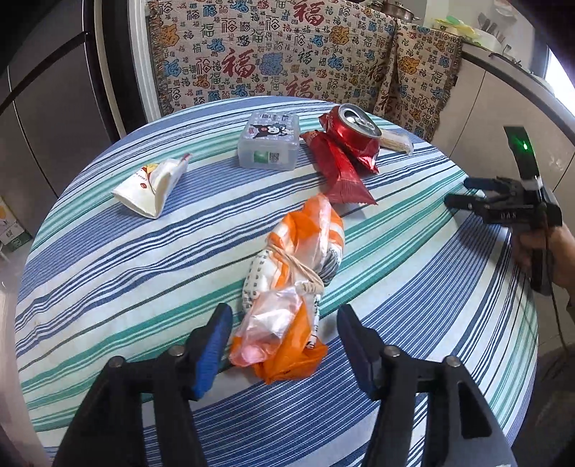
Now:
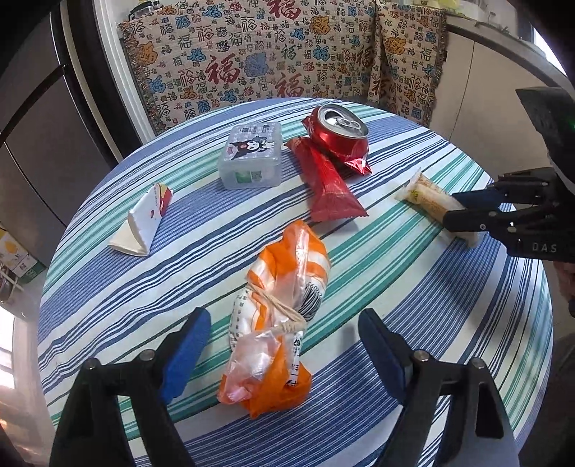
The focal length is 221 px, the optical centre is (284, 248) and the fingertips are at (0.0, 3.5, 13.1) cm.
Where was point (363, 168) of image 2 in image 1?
[373, 166]
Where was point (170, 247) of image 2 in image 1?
[179, 212]
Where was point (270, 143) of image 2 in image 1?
[290, 130]
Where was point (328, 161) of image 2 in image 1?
[343, 153]
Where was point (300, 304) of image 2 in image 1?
[320, 267]
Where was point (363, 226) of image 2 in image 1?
[371, 216]
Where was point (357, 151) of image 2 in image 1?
[371, 148]
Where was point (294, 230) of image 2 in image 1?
[317, 200]
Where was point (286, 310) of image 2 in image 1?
[307, 271]
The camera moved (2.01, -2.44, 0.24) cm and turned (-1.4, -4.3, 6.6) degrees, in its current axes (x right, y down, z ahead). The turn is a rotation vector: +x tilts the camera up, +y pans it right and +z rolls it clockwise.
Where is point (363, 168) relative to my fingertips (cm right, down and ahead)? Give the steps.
In image 1: (373, 166)
Lens distortion: too large to triangulate
Depth by eye ≈ 19.3 cm
Right of the camera ≈ 7.7 cm
Down from the camera ≈ -7.7 cm
Offset = (right, down, depth) - fingertips = (7.7, -7.7, 19.3) - (0.0, 3.5, 13.1) = (7.7, -11.2, 6.2) cm
Between the fingers? no
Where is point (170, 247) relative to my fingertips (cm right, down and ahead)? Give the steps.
In image 1: (179, 212)
Lens distortion: too large to triangulate
Depth by eye ≈ 17.4 cm
Right of the camera ≈ -9.9 cm
Down from the camera ≈ -0.1 cm
Offset = (right, down, depth) - fingertips = (-9.9, -0.1, 17.4) - (0.0, 3.5, 13.1) = (-9.9, -3.6, 4.3) cm
Between the fingers? no
